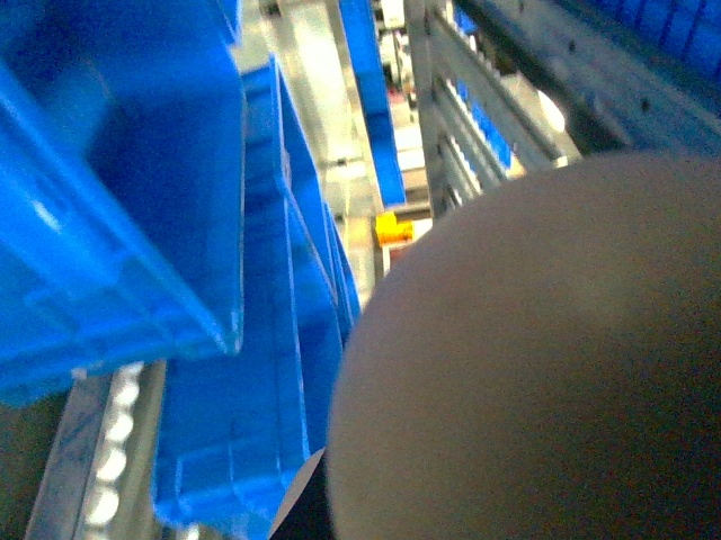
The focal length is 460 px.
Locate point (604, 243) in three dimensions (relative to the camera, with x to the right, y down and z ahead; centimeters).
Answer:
(3.2, -0.5, 6.3)

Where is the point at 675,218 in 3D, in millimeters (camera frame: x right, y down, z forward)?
(42, -9, 63)

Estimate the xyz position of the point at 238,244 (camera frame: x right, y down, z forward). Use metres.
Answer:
(-0.108, -0.030, 0.369)

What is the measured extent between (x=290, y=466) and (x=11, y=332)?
25.7 cm

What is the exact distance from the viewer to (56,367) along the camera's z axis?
0.915 ft

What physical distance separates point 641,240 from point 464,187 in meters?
1.02

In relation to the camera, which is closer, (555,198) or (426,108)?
(555,198)

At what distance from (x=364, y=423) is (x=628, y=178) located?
0.06 m

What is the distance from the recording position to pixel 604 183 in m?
0.07

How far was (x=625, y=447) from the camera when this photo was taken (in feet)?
0.18

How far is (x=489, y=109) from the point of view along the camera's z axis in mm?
672

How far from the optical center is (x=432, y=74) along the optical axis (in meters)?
0.95

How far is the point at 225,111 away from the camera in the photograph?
0.57 m

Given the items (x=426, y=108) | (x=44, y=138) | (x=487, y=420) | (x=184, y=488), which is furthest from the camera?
(x=426, y=108)

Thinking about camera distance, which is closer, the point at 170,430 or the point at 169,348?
the point at 169,348

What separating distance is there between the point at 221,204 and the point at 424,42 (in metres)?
0.68

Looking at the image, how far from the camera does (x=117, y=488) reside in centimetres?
40.7

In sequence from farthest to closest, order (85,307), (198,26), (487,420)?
(198,26) > (85,307) > (487,420)

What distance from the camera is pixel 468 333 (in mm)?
64

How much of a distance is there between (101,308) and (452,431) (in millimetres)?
255

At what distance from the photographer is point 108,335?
0.27 meters
